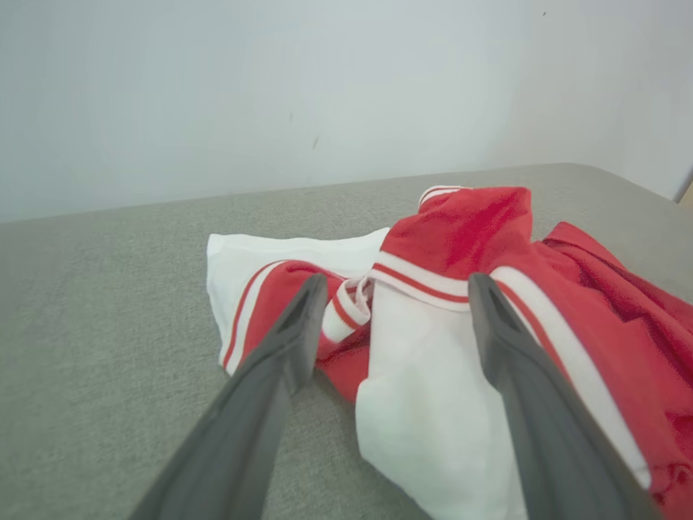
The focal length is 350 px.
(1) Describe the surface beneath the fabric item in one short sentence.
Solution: It lies on a flat grey surface in front of a pale wall.
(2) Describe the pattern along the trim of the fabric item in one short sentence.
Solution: The trim has red and white stripes.
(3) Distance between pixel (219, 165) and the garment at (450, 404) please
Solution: 17.9 inches
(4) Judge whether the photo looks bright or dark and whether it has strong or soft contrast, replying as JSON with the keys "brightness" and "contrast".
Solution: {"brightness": "bright", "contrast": "soft"}
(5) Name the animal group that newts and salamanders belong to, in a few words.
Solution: Amphibians
